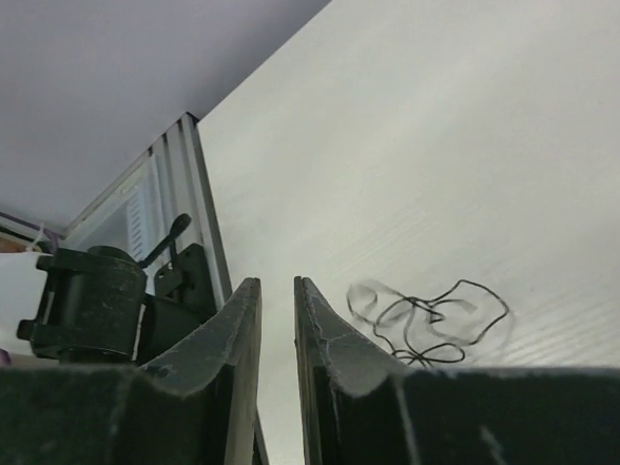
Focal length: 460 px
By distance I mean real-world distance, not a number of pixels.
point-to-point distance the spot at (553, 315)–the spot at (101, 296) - 28 cm
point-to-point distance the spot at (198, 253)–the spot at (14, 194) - 35 cm
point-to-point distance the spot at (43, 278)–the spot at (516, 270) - 30 cm
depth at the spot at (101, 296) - 31 cm
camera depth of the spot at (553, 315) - 26 cm
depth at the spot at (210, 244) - 45 cm
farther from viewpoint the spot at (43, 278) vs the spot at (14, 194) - the spot at (14, 194)
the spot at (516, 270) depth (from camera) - 28 cm
